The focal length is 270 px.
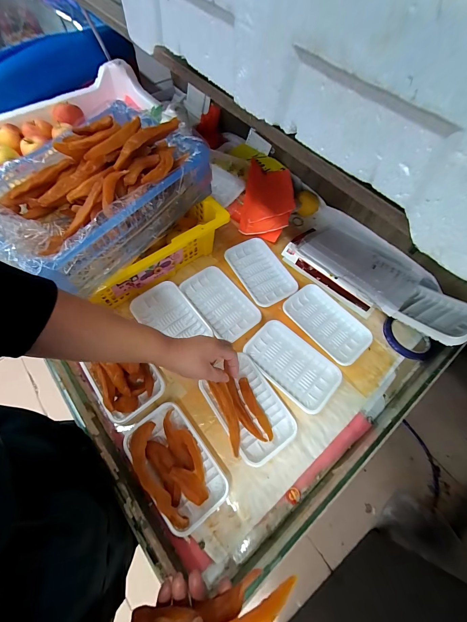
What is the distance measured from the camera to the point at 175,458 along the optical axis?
439mm

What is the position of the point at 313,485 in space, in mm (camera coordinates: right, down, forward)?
(131, 287, 440)

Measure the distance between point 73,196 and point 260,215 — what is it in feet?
1.333

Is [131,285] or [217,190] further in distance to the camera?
[217,190]

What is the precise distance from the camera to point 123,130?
1.684 ft

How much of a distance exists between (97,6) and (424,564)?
5.048ft

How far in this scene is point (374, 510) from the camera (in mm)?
997

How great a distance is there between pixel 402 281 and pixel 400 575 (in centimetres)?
88.5

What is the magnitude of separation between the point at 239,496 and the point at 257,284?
41.1 cm

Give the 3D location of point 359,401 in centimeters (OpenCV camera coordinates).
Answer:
(23.3, 16.7, 49.6)

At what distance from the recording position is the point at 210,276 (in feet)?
2.057

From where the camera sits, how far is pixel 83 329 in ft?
1.057

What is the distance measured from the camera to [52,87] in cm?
81.8

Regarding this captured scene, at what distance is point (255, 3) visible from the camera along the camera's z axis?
253 millimetres

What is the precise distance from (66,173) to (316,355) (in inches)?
23.77

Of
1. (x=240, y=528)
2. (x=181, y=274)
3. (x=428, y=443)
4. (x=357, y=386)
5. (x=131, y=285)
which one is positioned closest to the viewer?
(x=240, y=528)

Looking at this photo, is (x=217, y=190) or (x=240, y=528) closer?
(x=240, y=528)

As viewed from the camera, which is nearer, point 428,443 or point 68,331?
point 68,331

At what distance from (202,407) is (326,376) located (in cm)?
24.1

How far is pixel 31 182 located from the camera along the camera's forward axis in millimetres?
517

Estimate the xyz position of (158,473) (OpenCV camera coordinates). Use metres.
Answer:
(-0.120, 0.259, 0.427)

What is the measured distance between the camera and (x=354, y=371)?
523 millimetres

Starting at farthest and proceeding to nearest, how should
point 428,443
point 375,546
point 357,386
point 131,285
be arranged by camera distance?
point 428,443, point 375,546, point 131,285, point 357,386
